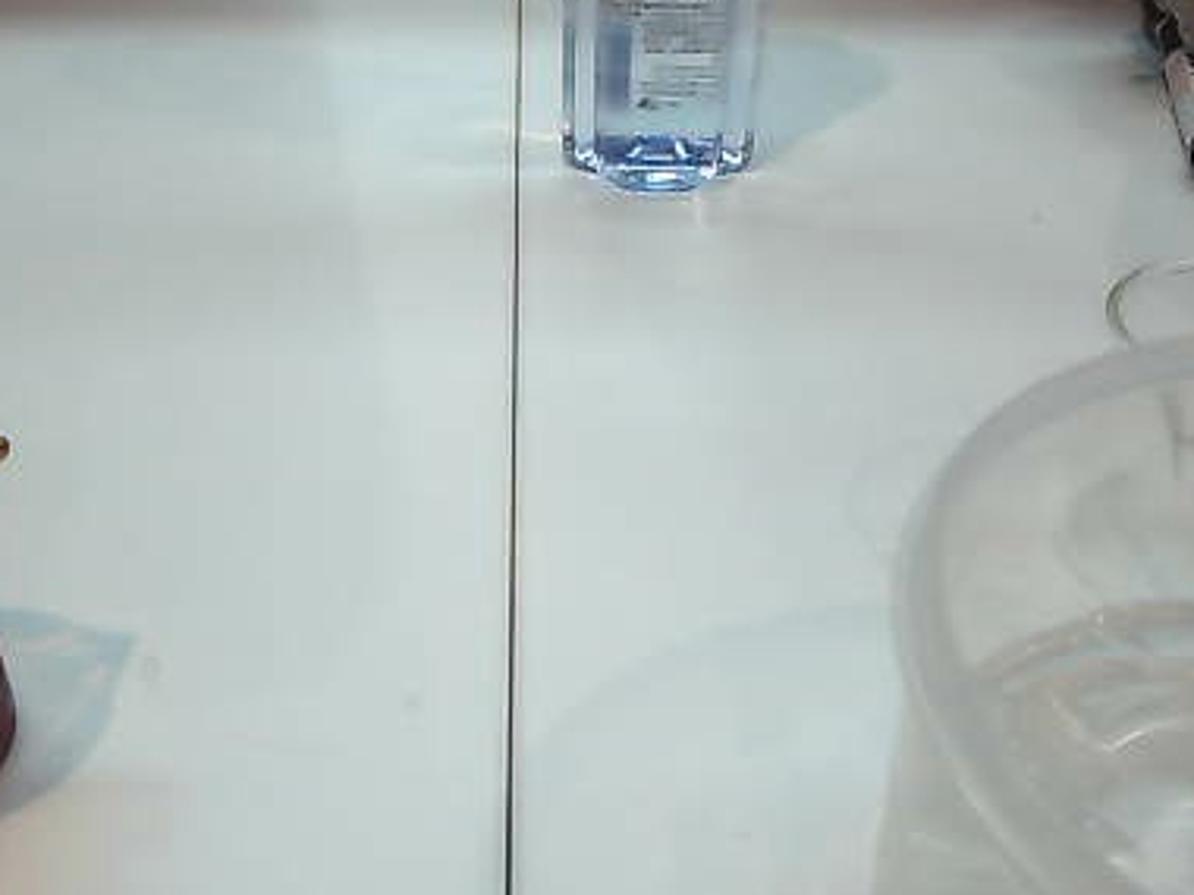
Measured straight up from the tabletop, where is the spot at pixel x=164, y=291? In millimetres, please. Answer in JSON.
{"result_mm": 0}
